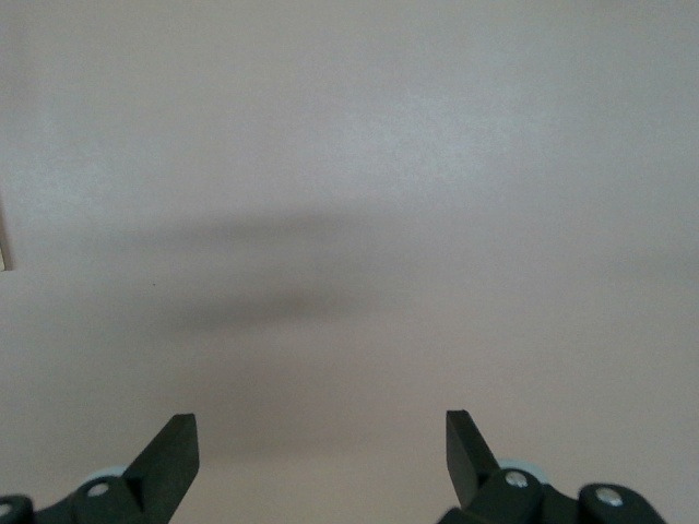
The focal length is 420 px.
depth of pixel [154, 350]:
56 cm
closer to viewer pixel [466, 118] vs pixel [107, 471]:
Pixel [466, 118]
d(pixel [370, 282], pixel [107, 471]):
47 cm
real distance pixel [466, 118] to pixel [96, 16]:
44 cm
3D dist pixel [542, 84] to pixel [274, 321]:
43 cm
